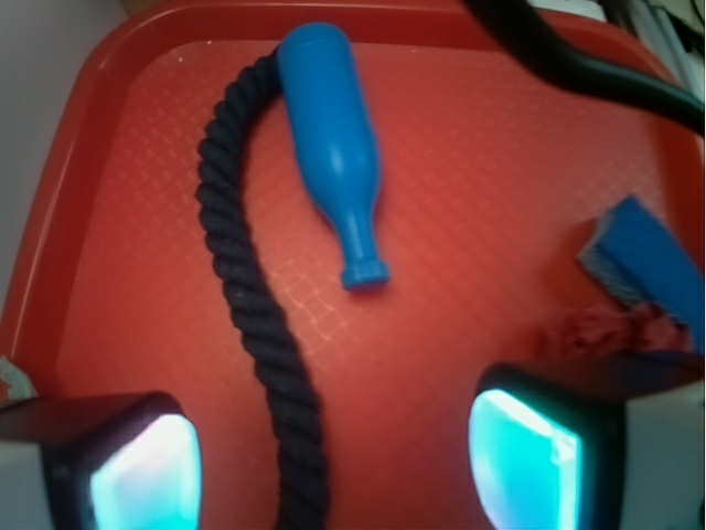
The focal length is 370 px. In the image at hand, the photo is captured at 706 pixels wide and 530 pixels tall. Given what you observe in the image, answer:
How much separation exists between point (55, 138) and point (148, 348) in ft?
0.342

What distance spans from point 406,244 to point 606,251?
0.074m

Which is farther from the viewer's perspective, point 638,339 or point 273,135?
point 273,135

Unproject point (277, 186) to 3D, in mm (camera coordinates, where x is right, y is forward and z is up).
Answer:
(-25, 157, 36)

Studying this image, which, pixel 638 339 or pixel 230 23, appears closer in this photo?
pixel 638 339

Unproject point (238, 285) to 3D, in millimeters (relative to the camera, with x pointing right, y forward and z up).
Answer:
(-36, 136, -6)

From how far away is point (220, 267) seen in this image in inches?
5.38

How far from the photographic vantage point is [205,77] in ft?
0.568

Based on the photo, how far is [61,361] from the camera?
14.3 centimetres

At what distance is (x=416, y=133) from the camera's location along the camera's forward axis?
0.163 meters

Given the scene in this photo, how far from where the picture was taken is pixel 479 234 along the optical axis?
0.152 meters

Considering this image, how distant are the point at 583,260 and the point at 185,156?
0.175 metres

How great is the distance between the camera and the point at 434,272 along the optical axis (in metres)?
0.149

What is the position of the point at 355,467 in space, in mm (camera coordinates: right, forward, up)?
(8, 132, -73)

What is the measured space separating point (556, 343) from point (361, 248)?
75 mm

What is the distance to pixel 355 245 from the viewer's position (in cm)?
12.8

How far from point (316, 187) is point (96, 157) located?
0.108m

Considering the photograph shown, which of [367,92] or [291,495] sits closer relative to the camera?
[291,495]

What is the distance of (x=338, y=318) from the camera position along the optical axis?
0.474 ft

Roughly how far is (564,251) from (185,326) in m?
0.161

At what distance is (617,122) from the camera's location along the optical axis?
165 mm
